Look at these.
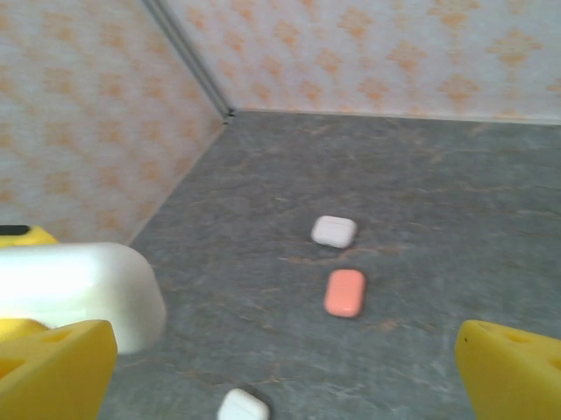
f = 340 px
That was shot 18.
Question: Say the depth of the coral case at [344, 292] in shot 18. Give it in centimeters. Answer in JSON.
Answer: {"estimate_cm": 41.8}

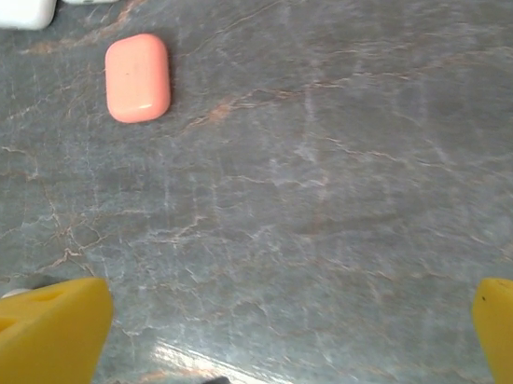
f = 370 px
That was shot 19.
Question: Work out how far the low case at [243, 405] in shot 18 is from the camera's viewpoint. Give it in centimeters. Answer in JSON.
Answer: {"estimate_cm": 38.9}

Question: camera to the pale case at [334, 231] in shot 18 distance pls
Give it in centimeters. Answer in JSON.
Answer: {"estimate_cm": 48.1}

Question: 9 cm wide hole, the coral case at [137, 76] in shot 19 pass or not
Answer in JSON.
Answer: {"estimate": true}

